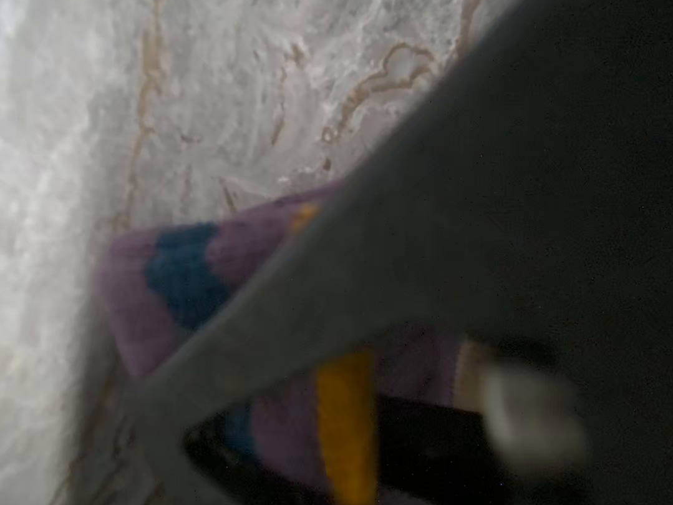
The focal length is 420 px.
[request] What's the depth to pixel (113, 316)?
[reply] 0.069 m
[request] does the camera sit more than 0.055 m from pixel (135, 178)
[reply] yes
[request] Can you tell how far pixel (53, 426) is from the camera?
[reply] 0.068 m
[request] the depth at pixel (58, 466)?
[reply] 0.069 m
[request] what depth is pixel (56, 404) at
[reply] 0.068 m
[request] is pixel (232, 12) further away than 0.16 m from cam
[reply] no
[request] For this image, determine the depth of pixel (61, 196).
[reply] 0.066 m
[request] Say how far pixel (232, 12) is from pixel (58, 466).
[reply] 0.089 m
